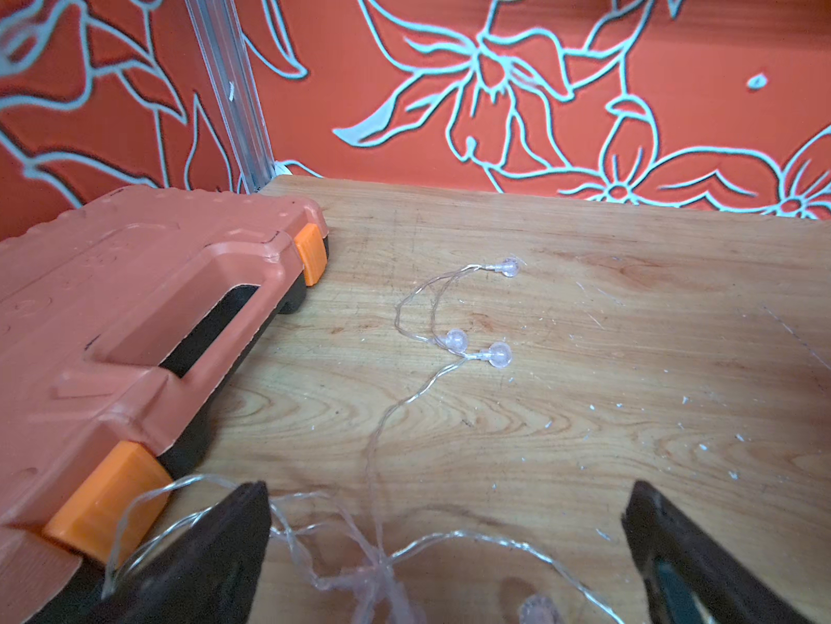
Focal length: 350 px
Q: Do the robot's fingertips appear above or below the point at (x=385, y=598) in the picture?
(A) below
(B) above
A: (B)
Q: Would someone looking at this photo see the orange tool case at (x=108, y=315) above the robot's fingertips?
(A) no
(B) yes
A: (B)
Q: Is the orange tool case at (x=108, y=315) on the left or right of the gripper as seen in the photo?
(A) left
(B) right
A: (A)
